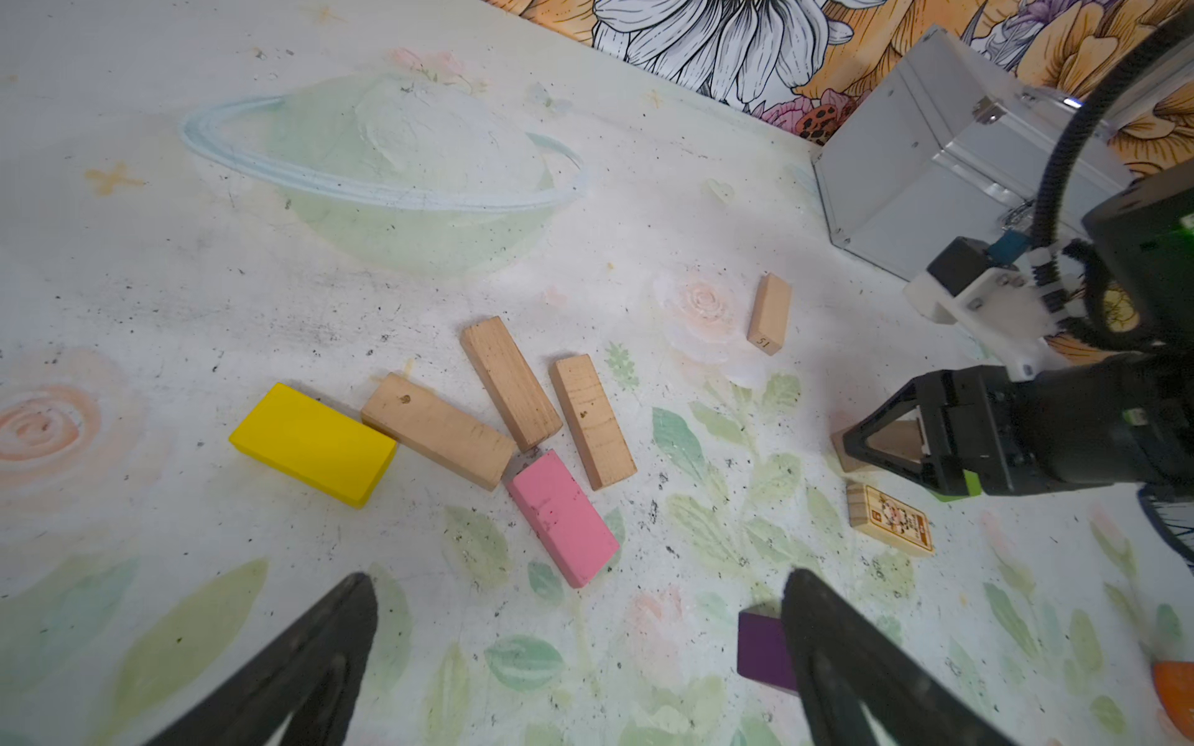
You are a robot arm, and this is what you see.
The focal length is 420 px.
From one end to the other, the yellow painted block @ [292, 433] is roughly 6.2 centimeters.
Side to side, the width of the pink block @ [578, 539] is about 3.0 centimeters.
